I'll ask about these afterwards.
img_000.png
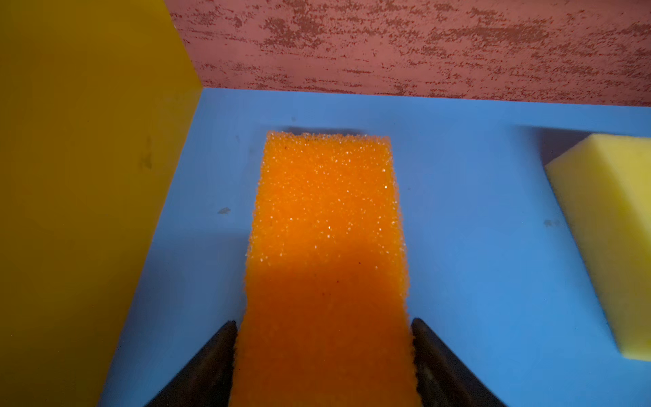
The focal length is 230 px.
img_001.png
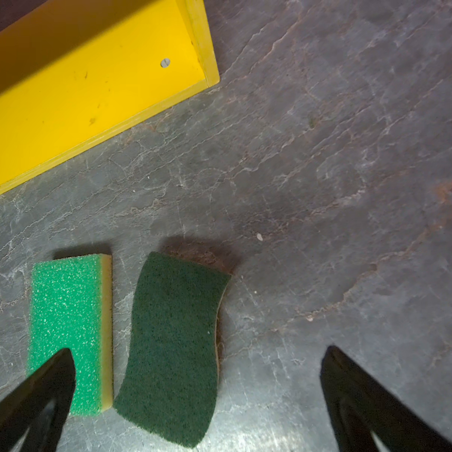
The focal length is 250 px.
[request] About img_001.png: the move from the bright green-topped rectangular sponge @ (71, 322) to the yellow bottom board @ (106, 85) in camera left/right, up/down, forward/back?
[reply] right: 11 millimetres, up: 207 millimetres, forward: 51 millimetres
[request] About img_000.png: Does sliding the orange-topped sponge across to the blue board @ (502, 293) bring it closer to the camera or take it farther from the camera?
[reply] farther
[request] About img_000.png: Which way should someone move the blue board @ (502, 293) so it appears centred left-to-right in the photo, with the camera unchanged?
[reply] left
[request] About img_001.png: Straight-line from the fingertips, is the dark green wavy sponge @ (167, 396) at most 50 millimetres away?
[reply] no
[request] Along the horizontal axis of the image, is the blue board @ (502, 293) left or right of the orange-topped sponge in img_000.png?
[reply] right
